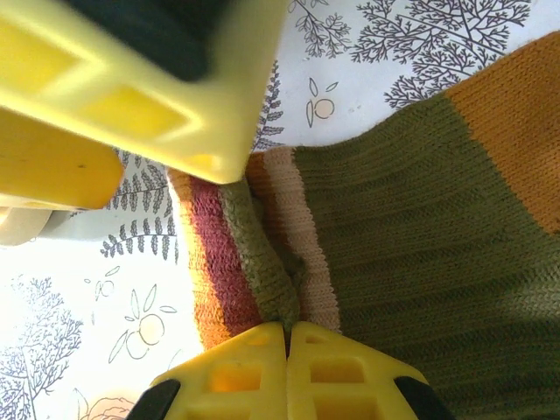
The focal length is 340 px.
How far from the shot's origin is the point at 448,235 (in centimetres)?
10.2

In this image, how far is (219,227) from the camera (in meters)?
0.09

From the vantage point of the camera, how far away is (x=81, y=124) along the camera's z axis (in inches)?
1.45

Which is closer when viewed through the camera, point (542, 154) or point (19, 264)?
point (542, 154)

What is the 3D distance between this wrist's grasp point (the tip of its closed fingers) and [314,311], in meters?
0.01

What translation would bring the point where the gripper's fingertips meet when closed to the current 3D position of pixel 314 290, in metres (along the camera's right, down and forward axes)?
(0.009, -0.011, 0.012)

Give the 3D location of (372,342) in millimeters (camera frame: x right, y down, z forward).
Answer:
(26, 39, 100)

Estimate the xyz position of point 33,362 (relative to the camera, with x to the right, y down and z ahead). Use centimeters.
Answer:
(-9.7, 5.9, 13.1)

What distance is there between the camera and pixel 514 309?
0.311 ft

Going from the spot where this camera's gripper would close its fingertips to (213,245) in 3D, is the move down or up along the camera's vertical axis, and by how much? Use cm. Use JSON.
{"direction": "up", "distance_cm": 2.6}

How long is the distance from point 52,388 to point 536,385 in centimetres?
16.0

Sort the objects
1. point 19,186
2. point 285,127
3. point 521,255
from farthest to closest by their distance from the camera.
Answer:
point 285,127 → point 521,255 → point 19,186

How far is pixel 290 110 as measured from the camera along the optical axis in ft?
0.41

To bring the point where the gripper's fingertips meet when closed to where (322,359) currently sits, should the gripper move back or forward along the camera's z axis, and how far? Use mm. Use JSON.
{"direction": "back", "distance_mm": 22}

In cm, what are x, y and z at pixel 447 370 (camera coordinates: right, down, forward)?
(4.6, 4.5, 9.5)

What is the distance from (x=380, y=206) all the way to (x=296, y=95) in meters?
0.05

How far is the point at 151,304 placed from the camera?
0.405 feet

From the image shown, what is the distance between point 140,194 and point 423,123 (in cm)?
10.6

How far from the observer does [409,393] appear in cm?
5.8

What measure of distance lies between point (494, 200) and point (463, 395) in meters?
0.06

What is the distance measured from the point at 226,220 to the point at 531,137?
93 mm

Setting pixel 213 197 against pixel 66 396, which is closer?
pixel 213 197

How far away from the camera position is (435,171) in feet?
0.35

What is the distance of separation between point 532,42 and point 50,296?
0.637 feet

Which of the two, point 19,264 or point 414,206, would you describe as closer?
point 414,206

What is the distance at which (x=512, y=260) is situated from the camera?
9.7cm

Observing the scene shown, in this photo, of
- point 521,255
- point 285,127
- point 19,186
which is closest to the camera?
point 19,186
